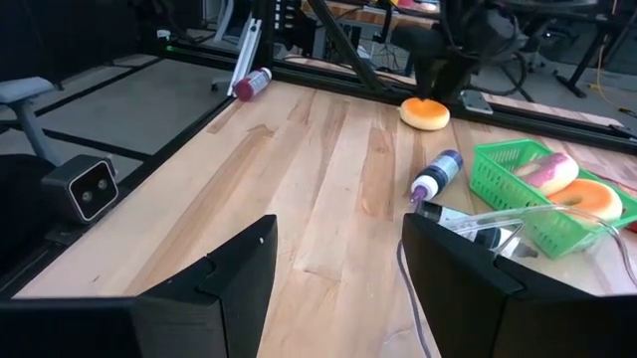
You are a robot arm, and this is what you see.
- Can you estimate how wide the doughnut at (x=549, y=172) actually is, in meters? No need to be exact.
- 0.04 meters
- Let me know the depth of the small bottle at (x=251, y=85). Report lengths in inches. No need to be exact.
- 21 inches
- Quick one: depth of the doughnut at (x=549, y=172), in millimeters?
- 343 millimeters
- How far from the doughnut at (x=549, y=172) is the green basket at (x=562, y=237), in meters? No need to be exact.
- 0.08 meters
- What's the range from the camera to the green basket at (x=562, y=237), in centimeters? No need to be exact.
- 30 centimeters
